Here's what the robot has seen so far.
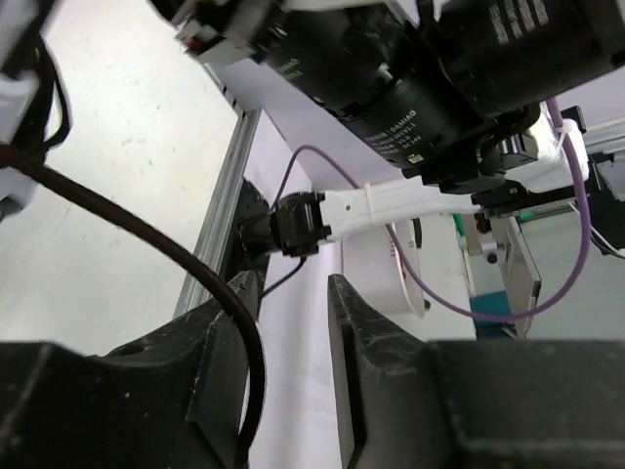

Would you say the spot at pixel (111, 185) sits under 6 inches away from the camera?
nope
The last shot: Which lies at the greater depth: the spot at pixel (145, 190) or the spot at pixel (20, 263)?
the spot at pixel (145, 190)
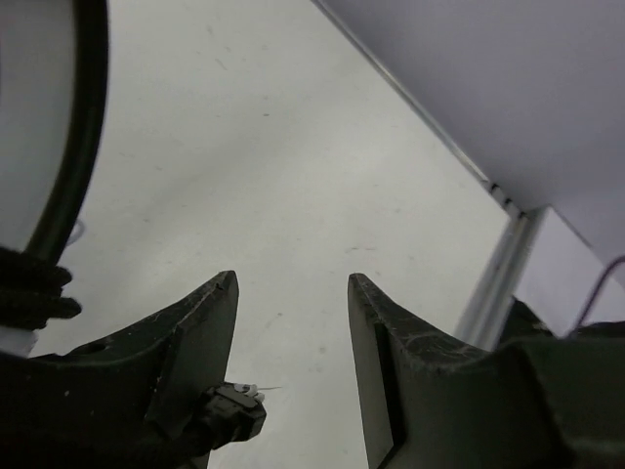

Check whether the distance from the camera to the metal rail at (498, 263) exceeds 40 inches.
nope
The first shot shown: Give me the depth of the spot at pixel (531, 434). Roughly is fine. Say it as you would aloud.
one inch
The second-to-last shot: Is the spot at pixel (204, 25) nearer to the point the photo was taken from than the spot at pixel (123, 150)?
yep
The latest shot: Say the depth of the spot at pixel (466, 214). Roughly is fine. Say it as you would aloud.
nineteen inches
